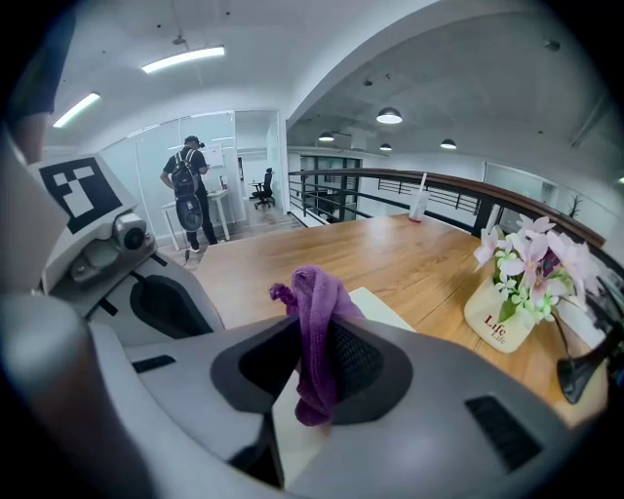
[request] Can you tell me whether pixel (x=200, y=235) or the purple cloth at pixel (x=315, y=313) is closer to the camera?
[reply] purple cloth at pixel (x=315, y=313)
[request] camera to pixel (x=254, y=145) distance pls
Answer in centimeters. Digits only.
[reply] 401.5
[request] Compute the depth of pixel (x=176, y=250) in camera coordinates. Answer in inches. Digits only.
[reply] 89.1
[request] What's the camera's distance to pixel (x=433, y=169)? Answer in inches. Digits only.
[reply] 159.9
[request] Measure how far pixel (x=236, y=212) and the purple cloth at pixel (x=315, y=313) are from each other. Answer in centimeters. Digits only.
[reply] 370.5
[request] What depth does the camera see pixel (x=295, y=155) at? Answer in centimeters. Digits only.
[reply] 497.7
